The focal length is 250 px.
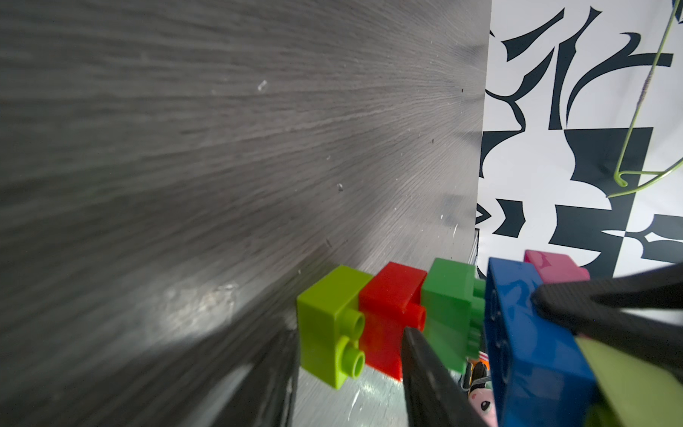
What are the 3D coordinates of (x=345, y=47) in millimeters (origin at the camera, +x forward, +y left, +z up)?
(101, -2, 64)

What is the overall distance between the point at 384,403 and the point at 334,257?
6.10 inches

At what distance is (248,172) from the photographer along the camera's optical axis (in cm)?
7.3

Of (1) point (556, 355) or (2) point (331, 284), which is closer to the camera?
(1) point (556, 355)

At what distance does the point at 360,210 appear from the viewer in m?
0.13

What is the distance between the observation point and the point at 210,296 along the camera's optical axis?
70 mm

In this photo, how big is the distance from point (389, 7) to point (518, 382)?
0.518ft

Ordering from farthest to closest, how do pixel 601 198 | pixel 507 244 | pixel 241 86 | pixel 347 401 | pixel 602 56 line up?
pixel 507 244, pixel 601 198, pixel 602 56, pixel 347 401, pixel 241 86

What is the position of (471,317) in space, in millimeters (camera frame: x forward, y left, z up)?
(97, -49, -37)

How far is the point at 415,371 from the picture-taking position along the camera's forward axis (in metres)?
0.08

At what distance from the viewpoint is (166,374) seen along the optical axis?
0.06 m

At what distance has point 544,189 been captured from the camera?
59.3 centimetres

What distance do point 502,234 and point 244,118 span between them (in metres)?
0.76

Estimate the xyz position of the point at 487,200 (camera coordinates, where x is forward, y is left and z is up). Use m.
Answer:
(0.661, -0.386, 0.034)

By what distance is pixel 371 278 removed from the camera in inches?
4.31

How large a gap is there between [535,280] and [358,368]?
0.08 m

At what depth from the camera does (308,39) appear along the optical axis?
84 millimetres

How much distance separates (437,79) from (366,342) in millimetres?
207

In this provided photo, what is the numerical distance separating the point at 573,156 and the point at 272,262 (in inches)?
28.42

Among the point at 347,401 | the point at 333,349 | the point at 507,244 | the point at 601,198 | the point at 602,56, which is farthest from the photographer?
the point at 507,244

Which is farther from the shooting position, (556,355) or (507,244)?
(507,244)

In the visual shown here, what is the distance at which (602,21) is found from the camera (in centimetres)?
45.8

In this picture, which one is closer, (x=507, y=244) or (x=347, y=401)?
(x=347, y=401)
